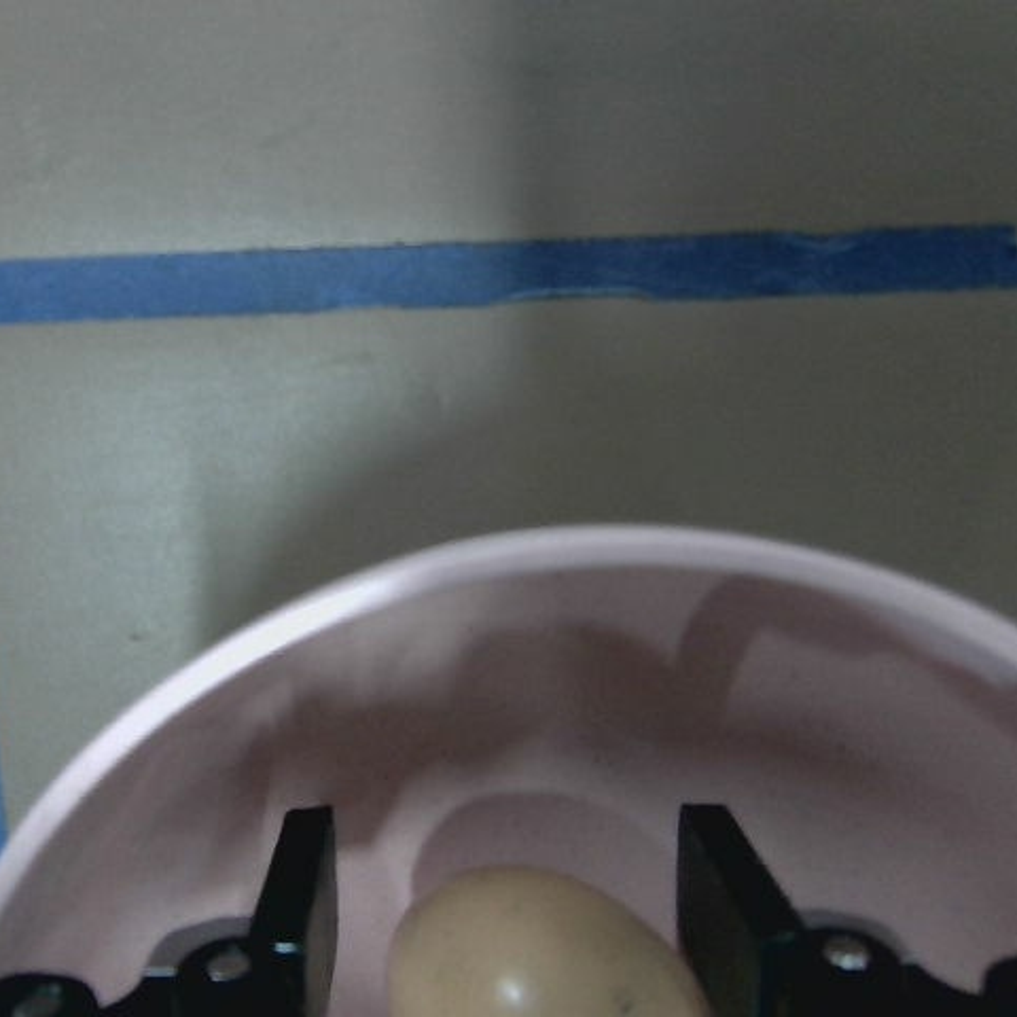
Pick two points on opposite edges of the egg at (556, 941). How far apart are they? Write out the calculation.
Real size: about 4.2 cm
Edges: (393, 941), (666, 941)
Apparent size = 666 - 393 = 273 px
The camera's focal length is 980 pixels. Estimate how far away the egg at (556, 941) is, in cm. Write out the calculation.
Depth = focal length * real size / apparent size = 980 * 4.2 / 273 = 15.1 cm
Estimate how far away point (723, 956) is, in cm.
13.0
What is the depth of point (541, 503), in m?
0.163
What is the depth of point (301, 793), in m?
0.169
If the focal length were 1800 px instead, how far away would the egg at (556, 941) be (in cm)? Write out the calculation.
Depth = focal length * real size / apparent size = 1800 * 4.2 / 273 = 27.7 cm
